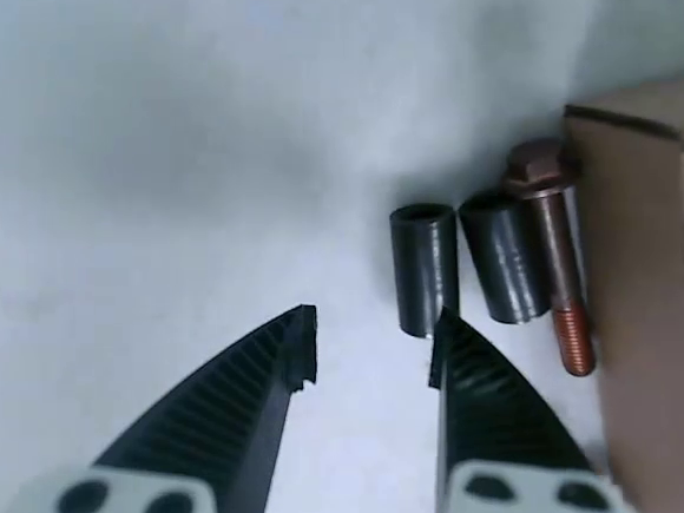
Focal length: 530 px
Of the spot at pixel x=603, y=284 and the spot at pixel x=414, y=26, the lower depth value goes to the spot at pixel x=414, y=26.
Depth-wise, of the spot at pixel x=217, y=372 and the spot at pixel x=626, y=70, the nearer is the spot at pixel x=217, y=372.
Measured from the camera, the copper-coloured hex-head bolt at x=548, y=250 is 14.3 cm away.
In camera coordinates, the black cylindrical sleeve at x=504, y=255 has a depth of 14.2 cm.
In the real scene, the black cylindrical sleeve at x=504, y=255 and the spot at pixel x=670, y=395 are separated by 5.5 cm, point to point.
